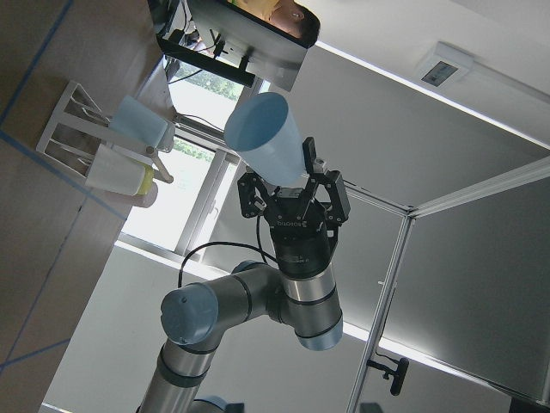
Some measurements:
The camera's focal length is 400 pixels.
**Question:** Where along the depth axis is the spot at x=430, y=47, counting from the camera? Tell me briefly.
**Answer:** The depth is 2.44 m.

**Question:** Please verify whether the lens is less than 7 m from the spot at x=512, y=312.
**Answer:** yep

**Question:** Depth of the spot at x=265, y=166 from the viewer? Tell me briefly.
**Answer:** That's 0.48 m.

